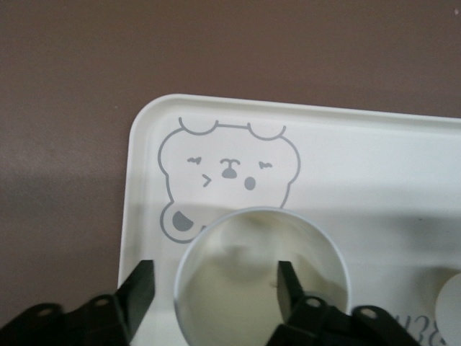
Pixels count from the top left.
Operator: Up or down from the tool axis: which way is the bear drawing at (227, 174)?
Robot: Up
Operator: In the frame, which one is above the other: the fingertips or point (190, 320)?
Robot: The fingertips
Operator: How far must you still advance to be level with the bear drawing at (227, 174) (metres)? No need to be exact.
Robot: About 0.04 metres
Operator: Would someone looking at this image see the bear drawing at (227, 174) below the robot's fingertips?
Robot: No
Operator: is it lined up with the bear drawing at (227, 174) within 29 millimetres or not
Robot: No
